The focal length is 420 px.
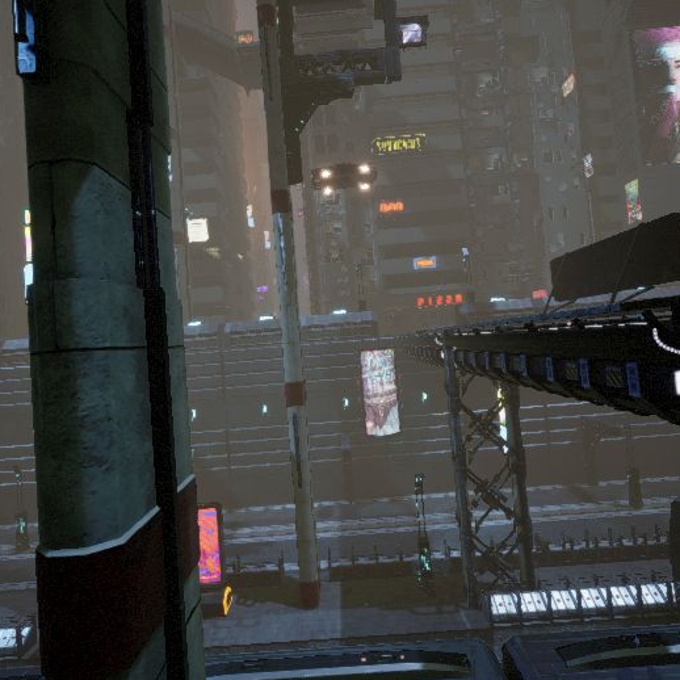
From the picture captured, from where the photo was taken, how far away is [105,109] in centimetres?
415

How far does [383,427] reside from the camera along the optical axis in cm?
3199

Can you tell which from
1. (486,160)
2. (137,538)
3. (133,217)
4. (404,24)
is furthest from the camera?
(486,160)

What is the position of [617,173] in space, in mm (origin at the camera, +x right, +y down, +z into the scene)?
(30618, -18413, 46444)

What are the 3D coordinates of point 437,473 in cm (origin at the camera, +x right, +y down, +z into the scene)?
(734, 998, 3221)

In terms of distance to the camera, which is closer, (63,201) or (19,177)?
(63,201)

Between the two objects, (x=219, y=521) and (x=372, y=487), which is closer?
(x=219, y=521)

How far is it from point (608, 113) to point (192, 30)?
4452 centimetres

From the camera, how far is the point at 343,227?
43155 millimetres

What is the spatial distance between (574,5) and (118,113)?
61.6m

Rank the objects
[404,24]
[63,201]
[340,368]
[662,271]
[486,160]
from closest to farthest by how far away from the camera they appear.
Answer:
[63,201] → [662,271] → [404,24] → [340,368] → [486,160]

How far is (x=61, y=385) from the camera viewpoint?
372 cm

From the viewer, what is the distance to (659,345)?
6.18 meters

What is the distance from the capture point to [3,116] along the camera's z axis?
51.9 metres

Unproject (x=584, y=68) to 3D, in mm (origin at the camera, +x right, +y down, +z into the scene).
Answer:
(27473, -30524, 46749)

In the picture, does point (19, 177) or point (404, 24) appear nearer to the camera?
point (404, 24)

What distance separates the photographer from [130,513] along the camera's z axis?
13.3 ft

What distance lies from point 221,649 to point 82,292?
18.9 meters

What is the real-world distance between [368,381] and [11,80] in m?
61.3

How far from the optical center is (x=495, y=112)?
44.8m

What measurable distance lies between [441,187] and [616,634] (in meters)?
36.7

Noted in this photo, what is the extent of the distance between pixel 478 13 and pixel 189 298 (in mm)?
43351

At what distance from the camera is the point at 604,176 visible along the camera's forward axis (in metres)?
46.2
